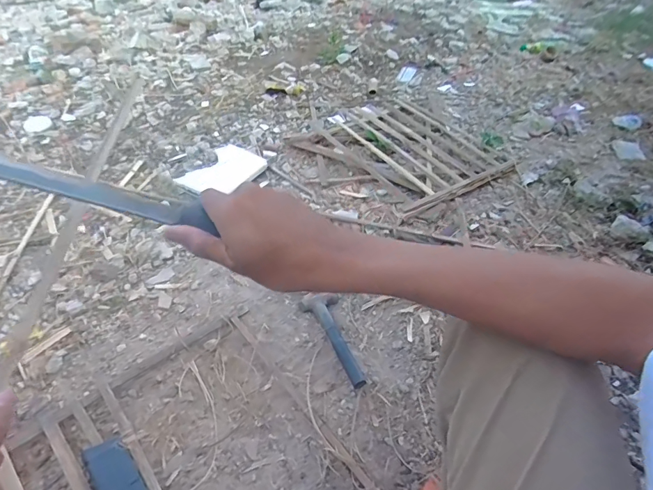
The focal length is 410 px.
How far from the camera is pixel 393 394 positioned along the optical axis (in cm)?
76.8

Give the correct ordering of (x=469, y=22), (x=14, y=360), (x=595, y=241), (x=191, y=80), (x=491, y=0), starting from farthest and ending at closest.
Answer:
1. (x=491, y=0)
2. (x=469, y=22)
3. (x=191, y=80)
4. (x=595, y=241)
5. (x=14, y=360)

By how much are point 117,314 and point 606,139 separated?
5.474 feet

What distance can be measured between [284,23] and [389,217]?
1364mm

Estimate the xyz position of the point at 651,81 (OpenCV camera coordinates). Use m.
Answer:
(1.423, -0.714, 1.798)

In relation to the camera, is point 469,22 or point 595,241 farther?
point 469,22

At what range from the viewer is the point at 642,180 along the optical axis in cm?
133.9

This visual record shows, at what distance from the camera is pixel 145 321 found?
86.9cm

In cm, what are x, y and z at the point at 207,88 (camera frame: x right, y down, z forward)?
(-43.8, -57.5, 150.7)

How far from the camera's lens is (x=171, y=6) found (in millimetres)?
2134

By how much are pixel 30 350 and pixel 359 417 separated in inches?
25.18

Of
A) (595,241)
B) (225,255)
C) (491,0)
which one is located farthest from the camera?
(491,0)

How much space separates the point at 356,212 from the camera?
1.11 meters

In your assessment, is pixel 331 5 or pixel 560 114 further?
pixel 331 5

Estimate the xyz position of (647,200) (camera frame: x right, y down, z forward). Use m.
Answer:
(0.987, -0.138, 1.265)

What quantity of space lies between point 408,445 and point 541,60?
1850 millimetres

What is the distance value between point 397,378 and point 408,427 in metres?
0.09

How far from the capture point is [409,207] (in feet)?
3.83

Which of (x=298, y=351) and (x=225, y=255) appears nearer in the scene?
(x=225, y=255)

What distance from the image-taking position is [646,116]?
166.4cm

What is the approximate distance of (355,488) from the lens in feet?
2.18

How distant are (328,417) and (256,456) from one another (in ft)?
0.45

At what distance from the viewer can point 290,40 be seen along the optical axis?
6.052 feet
